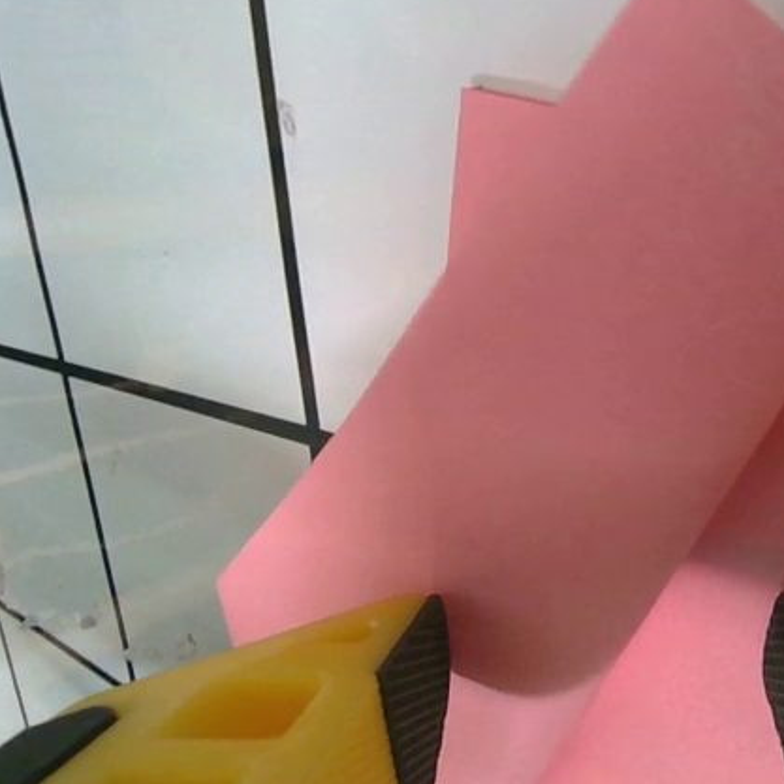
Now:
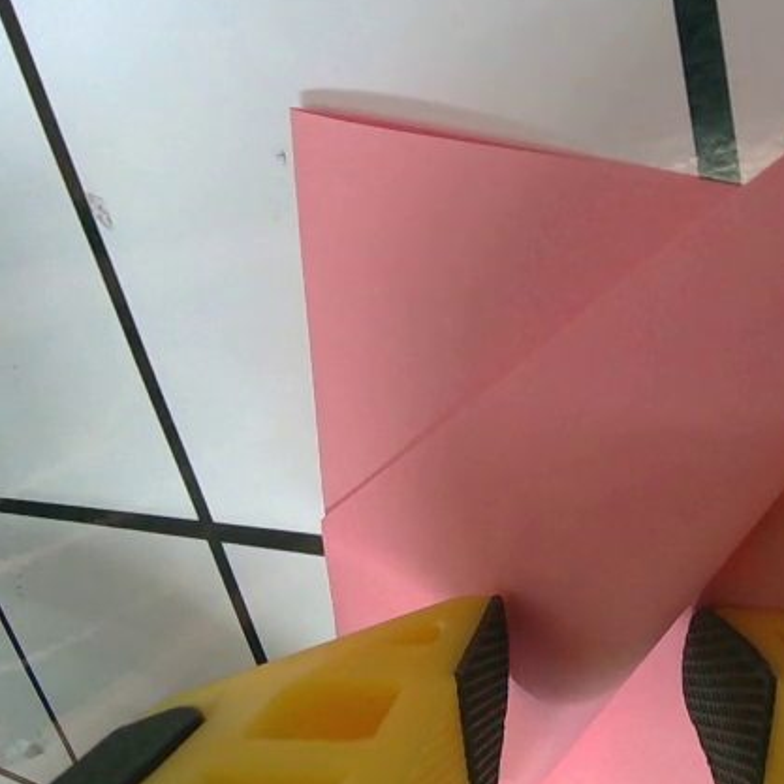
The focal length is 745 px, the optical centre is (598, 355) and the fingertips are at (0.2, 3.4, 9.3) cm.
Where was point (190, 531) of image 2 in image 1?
[296, 435]
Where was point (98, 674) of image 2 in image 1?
[171, 561]
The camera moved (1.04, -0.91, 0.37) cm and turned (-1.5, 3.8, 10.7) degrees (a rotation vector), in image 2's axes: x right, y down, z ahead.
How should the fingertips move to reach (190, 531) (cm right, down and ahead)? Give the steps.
In image 1: (296, 435)
Lens distortion: small
Corrected for the turn = (296, 435) rotated by (1.5, -3.8, -10.7) degrees = (257, 478)
Shift in x = 257 − 190 = 67 px
Pixels from centre = 257 − 598 = -341 px
Depth = (focal length × move right − pixels from centre × move ahead) / shift = (745 × 1.04 − (-341) × 0.37) / 67 = (774.8 − (-126.17)) / 67 = 900.97 / 67 = 13.4 cm
Right of the camera = (x − centre x) × depth / focal length = (190 − 598) × 13.4 / 745 = -7.3 cm
Down from the camera = (y − centre y) × depth / focal length = (531 − 355) × 13.4 / 745 = 3.2 cm
Offset = (right, down, depth) − fingertips = (-7.3, 3.2, 13.4) − (0.2, 3.4, 9.3) = (-7.5, -0.2, 4.1) cm
Would the fingertips close on that exact spot? no
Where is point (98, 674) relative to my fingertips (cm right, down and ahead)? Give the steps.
In image 1: (171, 561)
Lens distortion: small
Corrected for the turn = (171, 561) rotated by (1.5, -3.8, -10.7) degrees = (153, 630)
Shift in x = 153 − 98 = 55 px
Pixels from centre = 153 − 598 = -445 px
Depth = (focal length × move right − pixels from centre × move ahead) / shift = (745 × 1.04 − (-445) × 0.37) / 55 = (774.8 − (-164.65)) / 55 = 939.45 / 55 = 17.1 cm
Right of the camera = (x − centre x) × depth / focal length = (98 − 598) × 17.1 / 745 = -11.5 cm
Down from the camera = (y − centre y) × depth / focal length = (674 − 355) × 17.1 / 745 = 7.3 cm
Offset = (right, down, depth) − fingertips = (-11.5, 7.3, 17.1) − (0.2, 3.4, 9.3) = (-11.7, 3.9, 7.8) cm
Would the fingertips close on that exact spot? no
